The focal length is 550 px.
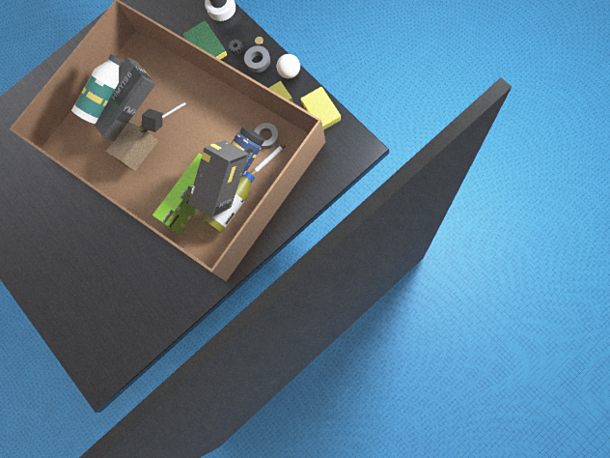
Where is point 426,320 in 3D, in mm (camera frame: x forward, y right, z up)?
(1785, 394, -296)

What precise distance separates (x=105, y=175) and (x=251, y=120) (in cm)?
38.0

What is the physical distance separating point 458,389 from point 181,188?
1086 mm

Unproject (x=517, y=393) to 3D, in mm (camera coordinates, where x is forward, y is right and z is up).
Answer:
(1701, 659, -509)

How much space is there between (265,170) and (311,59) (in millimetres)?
928

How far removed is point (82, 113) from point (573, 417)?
161.8 cm

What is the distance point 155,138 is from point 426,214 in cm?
68.8

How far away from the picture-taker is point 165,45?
54.85 inches

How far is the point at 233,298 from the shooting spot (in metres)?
1.872

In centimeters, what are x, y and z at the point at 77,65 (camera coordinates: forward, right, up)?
(132.5, -54.9, 39.5)

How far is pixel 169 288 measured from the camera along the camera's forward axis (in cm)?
125.1

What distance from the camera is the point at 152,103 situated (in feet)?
4.498

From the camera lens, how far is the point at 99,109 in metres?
1.258

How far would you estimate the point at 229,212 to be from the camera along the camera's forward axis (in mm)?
1231

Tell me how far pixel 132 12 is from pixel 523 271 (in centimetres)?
138.8

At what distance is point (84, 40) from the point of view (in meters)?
1.300

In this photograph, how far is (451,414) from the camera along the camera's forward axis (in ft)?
5.600

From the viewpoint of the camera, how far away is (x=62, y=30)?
2.221 metres
